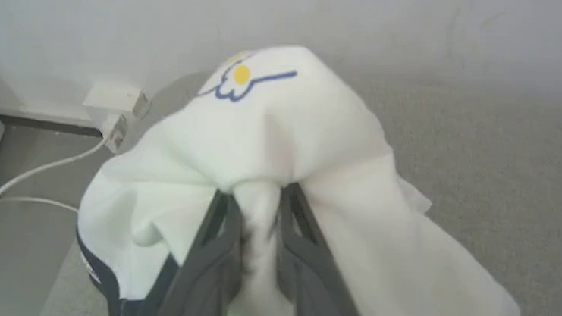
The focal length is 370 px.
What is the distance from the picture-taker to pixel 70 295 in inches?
10.90

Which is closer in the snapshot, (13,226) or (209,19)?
(209,19)

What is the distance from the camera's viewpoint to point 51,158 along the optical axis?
32.52 inches

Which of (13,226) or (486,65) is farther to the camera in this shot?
(13,226)

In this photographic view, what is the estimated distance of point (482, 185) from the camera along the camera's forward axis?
30.9cm

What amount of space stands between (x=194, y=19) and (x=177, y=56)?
76 millimetres

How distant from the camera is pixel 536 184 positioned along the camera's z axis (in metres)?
0.31

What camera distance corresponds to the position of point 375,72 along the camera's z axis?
478mm

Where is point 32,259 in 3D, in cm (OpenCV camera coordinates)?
(-48.1, 19.7, 69.9)

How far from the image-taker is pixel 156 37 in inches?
19.71

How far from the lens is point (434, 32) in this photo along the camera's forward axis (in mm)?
417

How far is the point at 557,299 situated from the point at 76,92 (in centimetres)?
70.3

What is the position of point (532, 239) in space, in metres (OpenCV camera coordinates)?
(0.187, 0.061, 0.276)

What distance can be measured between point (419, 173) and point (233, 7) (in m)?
0.28

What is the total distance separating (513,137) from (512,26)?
132 mm

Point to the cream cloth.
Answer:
[334, 144]

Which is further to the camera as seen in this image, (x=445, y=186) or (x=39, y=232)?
(x=39, y=232)

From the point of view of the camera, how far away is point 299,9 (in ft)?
1.40
